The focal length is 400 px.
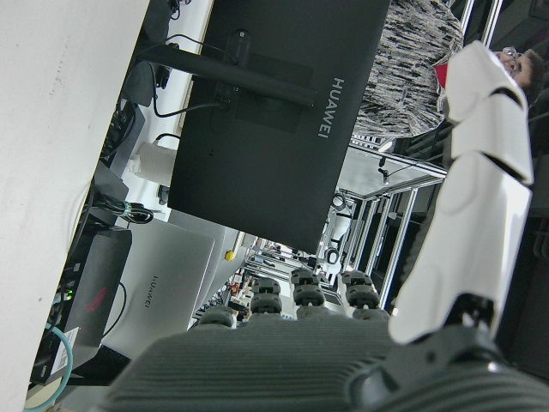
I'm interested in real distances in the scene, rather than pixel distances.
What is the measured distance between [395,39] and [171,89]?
2.785ft

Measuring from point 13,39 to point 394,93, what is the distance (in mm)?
1259

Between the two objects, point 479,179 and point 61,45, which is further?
point 61,45

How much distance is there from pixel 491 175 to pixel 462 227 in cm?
1.3

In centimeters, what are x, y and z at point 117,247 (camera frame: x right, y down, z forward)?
(-30.2, 7.4, 75.7)

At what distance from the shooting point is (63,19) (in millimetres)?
395

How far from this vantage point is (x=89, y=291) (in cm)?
69.9

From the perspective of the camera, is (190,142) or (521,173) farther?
(190,142)

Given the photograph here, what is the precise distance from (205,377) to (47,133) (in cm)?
43.0

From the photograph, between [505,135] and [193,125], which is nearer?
[505,135]

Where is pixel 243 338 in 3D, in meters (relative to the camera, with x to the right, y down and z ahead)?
(-0.008, 0.030, 0.093)

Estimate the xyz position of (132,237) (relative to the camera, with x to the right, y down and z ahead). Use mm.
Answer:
(-315, 62, 875)

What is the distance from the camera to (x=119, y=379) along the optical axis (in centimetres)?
8.6

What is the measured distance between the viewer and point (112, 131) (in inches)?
27.30

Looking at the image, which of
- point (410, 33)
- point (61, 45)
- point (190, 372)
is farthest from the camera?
point (410, 33)

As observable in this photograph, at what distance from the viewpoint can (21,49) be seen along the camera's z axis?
35.4 cm

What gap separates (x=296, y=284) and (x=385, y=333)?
0.452 feet

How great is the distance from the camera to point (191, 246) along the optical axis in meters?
0.839

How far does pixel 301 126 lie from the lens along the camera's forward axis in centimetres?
71.6

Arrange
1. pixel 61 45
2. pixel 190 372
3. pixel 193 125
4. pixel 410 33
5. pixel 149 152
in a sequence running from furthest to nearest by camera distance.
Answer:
pixel 410 33 > pixel 149 152 > pixel 193 125 > pixel 61 45 > pixel 190 372

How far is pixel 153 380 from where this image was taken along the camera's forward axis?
0.267 ft

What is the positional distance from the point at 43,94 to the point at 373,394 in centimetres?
43.9

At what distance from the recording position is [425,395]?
6.8 cm
